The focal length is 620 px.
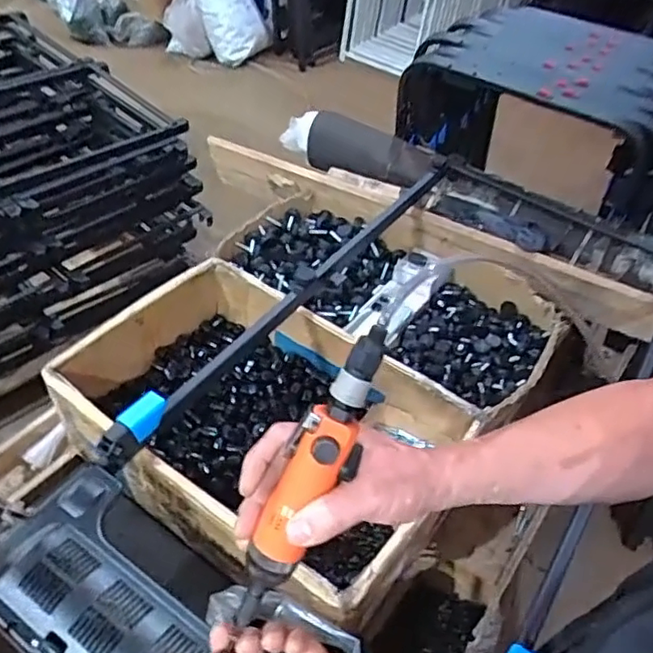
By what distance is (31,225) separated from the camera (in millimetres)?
1644

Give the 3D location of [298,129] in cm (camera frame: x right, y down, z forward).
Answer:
(-6.4, -45.6, 145.0)

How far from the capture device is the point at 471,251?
1.14m

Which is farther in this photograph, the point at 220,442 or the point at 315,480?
the point at 220,442

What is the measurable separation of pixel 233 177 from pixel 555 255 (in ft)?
2.35

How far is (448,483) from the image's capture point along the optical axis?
0.47 m

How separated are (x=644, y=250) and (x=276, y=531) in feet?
2.97

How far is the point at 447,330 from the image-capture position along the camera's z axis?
1.08 metres

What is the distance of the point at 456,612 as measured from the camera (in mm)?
808

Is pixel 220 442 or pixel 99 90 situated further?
pixel 99 90

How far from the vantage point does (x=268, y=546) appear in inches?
17.47

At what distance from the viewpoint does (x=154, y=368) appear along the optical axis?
1015mm

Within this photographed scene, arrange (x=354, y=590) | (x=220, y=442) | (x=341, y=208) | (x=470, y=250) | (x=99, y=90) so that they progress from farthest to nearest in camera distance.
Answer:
(x=99, y=90) > (x=341, y=208) > (x=470, y=250) > (x=220, y=442) > (x=354, y=590)

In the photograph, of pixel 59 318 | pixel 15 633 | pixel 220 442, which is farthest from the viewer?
pixel 59 318

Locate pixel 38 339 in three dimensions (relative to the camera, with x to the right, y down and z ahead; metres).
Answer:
(-0.852, 0.040, 1.843)

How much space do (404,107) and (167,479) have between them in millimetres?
1017

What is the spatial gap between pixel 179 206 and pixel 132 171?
0.21m

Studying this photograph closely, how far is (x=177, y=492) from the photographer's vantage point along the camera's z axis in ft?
2.44

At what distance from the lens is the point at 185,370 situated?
100.1 cm

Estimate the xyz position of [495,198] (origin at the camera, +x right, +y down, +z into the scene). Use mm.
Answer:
(323, -245, 1185)

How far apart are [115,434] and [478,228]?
2.464 ft

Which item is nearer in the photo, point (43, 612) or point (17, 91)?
point (43, 612)

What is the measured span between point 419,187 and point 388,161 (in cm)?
18.7
